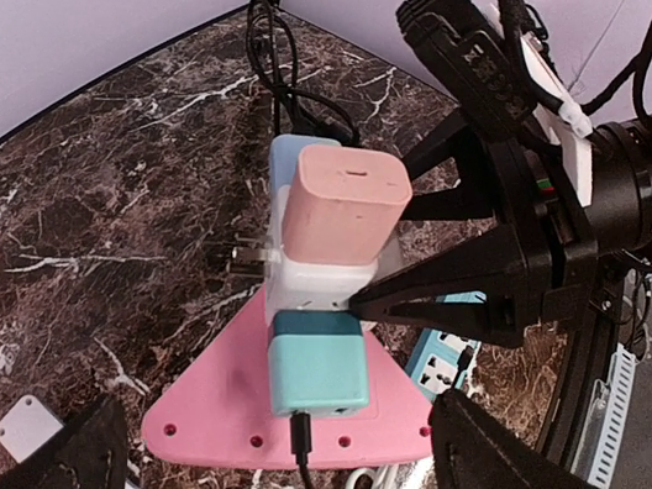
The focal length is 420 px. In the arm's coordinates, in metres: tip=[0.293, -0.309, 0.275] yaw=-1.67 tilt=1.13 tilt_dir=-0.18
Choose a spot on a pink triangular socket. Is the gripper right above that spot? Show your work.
Pink triangular socket: pixel (213, 420)
Where the gripper would land: (249, 454)
Gap right in the picture ≈ -0.018 m
Gap up in the picture ≈ 0.015 m
Picture right, in the arm's axes = (cos(yaw), sin(yaw)) = (cos(-1.67), sin(-1.67)) = (-0.099, -0.995)
Picture up, in the arm's axes = (-sin(yaw), cos(yaw)) = (0.995, -0.099)
Move = gap right × picture right + gap up × picture up = -0.018 × (-0.099, -0.995) + 0.015 × (0.995, -0.099) = (0.017, 0.016) m
New position = tip + move = (0.293, -0.309) + (0.017, 0.016) = (0.310, -0.293) m
Distance to move = √(0.017² + 0.016²) = 0.023 m
Lined up (within 0.02 m)? 0.023 ≥ 0.02, so no
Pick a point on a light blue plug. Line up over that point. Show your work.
Light blue plug: pixel (316, 347)
Where the gripper would land: (249, 454)
Gap right in the picture ≈ 0.025 m
Gap up in the picture ≈ 0.044 m
Picture right, in the arm's axes = (cos(yaw), sin(yaw)) = (cos(-1.67), sin(-1.67)) = (-0.099, -0.995)
Picture up, in the arm's axes = (-sin(yaw), cos(yaw)) = (0.995, -0.099)
Move = gap right × picture right + gap up × picture up = 0.025 × (-0.099, -0.995) + 0.044 × (0.995, -0.099) = (0.041, -0.029) m
New position = tip + move = (0.293, -0.309) + (0.041, -0.029) = (0.334, -0.338) m
Distance to move = √(0.041² + (-0.029)²) = 0.050 m
Lined up before moving (within 0.02 m)? 0.050 ≥ 0.02, so no
